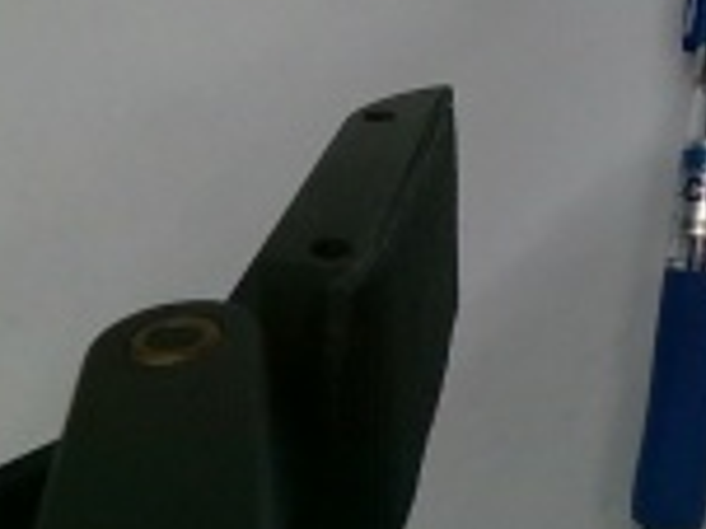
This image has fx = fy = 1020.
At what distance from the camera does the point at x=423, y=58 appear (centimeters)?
Somewhere near 17.5 cm.
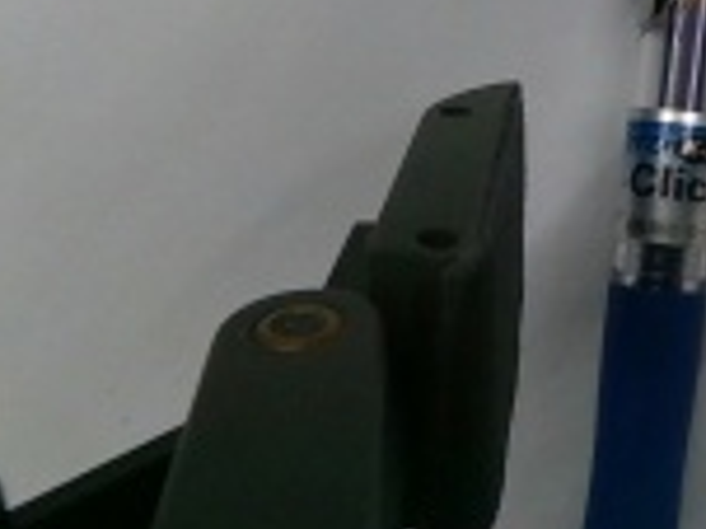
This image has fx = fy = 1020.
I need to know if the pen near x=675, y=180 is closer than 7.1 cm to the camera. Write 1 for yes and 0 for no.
0
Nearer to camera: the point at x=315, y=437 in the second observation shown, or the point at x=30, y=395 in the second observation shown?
The point at x=315, y=437 in the second observation shown is nearer the lens.
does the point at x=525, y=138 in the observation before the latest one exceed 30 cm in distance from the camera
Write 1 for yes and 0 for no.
0
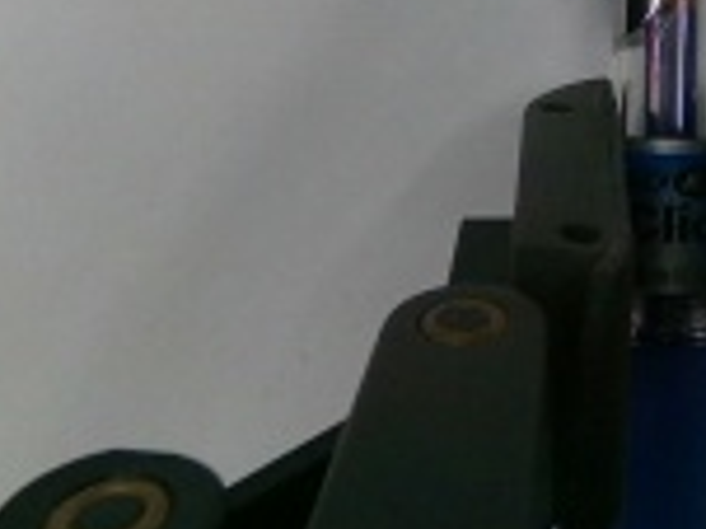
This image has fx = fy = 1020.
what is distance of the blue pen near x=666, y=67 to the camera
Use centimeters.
The depth is 8.5 cm.
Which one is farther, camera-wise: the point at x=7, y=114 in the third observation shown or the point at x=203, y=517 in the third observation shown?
Probably the point at x=7, y=114 in the third observation shown.
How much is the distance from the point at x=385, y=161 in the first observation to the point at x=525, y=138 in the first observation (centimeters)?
Roughly 8.1 cm in a straight line.
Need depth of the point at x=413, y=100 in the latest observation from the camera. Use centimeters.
It's roughly 11.4 cm from the lens.
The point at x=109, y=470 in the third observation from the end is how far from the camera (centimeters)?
Looks like 6.7 cm.
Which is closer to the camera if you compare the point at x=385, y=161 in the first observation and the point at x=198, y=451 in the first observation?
The point at x=198, y=451 in the first observation is in front.
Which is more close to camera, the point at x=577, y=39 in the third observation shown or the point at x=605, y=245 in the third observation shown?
The point at x=605, y=245 in the third observation shown is the nearer one.
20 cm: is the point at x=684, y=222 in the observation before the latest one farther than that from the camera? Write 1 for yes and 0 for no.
0
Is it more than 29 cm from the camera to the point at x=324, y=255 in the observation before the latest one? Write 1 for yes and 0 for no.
0
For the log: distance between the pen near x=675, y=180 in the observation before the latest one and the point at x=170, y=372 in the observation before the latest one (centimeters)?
Approximately 7.1 cm.
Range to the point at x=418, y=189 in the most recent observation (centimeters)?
Close to 11.6 cm.
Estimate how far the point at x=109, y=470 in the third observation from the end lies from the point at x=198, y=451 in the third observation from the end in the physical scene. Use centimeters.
Around 0.5 cm.
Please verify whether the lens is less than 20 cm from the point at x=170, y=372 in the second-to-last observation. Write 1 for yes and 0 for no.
1
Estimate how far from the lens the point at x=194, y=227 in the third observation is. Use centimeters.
12.6 cm or so.
